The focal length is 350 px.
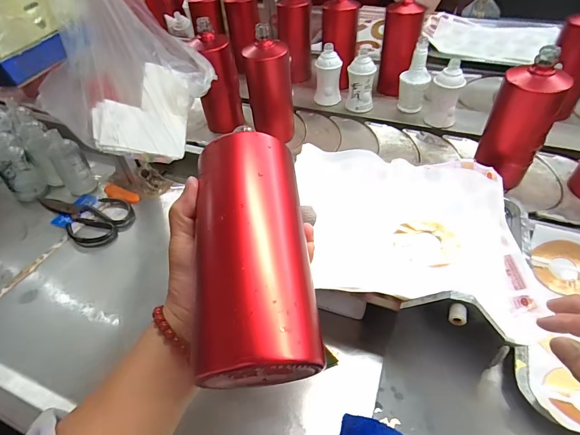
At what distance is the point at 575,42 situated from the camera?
65.3 cm

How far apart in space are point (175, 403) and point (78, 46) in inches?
17.48

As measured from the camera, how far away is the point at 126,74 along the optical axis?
1.668 ft

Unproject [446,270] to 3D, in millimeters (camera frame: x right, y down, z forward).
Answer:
(197, 67, 435)

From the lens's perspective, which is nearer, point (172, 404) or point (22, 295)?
point (172, 404)

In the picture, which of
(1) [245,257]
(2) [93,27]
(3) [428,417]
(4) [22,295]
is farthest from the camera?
(4) [22,295]

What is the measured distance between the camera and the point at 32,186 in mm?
668

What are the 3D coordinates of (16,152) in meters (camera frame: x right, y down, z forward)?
(-0.498, -0.119, 0.629)

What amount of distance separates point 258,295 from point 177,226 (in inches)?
3.71

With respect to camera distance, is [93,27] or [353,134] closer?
[93,27]

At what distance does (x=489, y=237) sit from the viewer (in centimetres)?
48.0

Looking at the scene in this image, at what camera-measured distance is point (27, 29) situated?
0.390 m

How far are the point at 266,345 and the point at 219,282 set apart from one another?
0.161ft

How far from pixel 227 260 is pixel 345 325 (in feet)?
0.899

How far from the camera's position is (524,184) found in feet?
1.974

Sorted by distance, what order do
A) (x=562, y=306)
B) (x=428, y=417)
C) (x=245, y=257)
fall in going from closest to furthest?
1. (x=245, y=257)
2. (x=562, y=306)
3. (x=428, y=417)

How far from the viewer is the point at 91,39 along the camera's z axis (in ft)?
1.495

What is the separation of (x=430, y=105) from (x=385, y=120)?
0.303ft

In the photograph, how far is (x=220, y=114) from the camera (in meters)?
0.738

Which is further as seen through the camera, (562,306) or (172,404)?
(562,306)

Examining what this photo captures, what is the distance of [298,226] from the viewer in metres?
0.263

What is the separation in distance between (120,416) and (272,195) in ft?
0.629

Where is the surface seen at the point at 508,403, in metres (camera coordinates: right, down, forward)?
(0.243, 0.207, 0.384)
